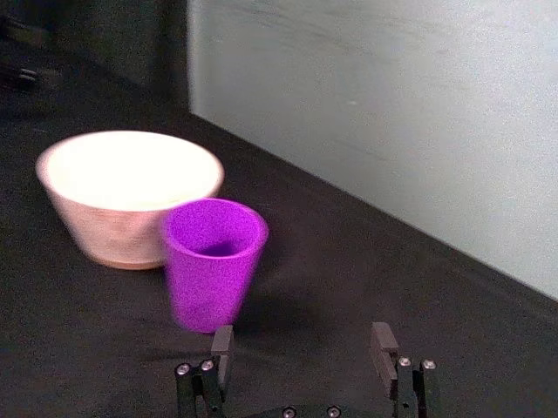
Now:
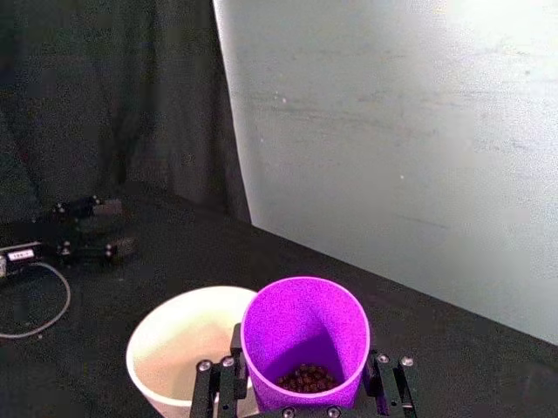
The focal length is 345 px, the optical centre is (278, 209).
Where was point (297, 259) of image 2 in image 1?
[238, 148]
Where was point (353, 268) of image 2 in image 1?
[291, 165]
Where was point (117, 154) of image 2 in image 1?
[45, 11]
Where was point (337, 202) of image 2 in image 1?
[284, 120]
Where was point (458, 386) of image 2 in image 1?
[367, 261]
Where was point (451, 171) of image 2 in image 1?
[397, 103]
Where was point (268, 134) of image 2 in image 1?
[226, 35]
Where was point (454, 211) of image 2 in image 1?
[391, 143]
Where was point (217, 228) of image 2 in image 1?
[157, 110]
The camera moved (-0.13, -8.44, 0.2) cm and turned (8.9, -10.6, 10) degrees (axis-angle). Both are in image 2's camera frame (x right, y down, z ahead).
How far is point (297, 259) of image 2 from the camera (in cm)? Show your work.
In image 1: (238, 148)
Lens distortion: small
With the camera's turn undone = (238, 148) rotated by (-8.9, 10.6, -10) degrees = (297, 204)
Shift in y = 204 − 259 = -55 px
Pixels from centre = 204 − 209 = -5 px
Depth = (focal length × move down − pixels from centre × move ahead) ÷ shift = (345 × (-8.44) − (-5) × 0.2) ÷ (-55) = (-2911.8 − (-1)) ÷ (-55) = -2910.8 ÷ (-55) = 52.9 cm
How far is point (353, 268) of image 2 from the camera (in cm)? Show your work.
In image 1: (291, 165)
Lens distortion: small
With the camera's turn undone = (291, 165) rotated by (-8.9, 10.6, -10) degrees = (352, 211)
Shift in y = 211 − 268 = -57 px
Pixels from centre = 211 − 209 = 2 px
Depth = (focal length × move down − pixels from centre × move ahead) ÷ shift = (345 × (-8.44) − 2 × 0.2) ÷ (-57) = (-2911.8 − 0.4) ÷ (-57) = -2912.2 ÷ (-57) = 51.1 cm
